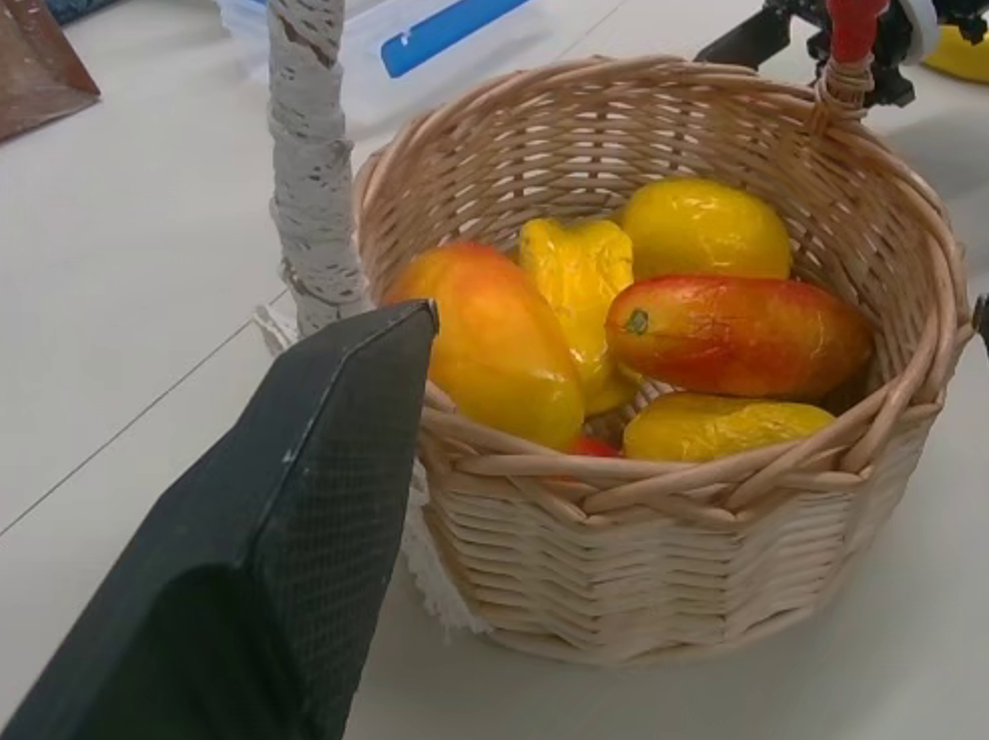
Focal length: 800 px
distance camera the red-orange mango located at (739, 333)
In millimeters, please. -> 252
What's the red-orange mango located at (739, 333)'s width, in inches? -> 1.5
